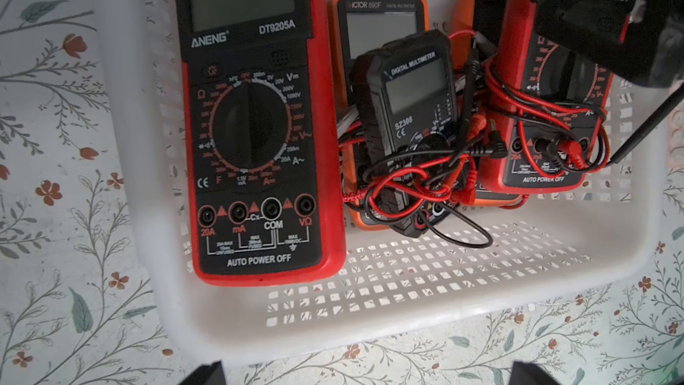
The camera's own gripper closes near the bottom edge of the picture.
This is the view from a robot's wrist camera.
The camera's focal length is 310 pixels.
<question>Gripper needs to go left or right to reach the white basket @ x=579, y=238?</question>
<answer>right</answer>
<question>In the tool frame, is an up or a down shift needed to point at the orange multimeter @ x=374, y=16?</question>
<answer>up</answer>
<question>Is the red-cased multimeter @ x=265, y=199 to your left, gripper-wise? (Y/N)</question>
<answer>Y.</answer>
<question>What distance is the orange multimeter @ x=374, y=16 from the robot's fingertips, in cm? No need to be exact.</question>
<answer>23</answer>
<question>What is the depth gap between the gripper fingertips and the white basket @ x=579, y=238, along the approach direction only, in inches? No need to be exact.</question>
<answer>7</answer>
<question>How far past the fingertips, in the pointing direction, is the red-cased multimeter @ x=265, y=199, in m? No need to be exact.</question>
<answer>0.09</answer>
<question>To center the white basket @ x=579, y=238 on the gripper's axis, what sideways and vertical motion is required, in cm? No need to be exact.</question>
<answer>right 20 and down 6</answer>
